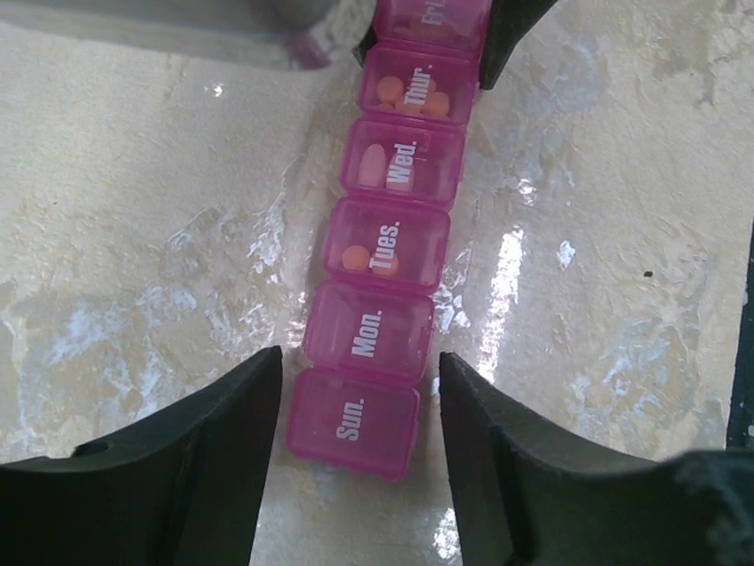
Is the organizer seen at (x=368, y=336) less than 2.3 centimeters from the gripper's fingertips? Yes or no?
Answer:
yes
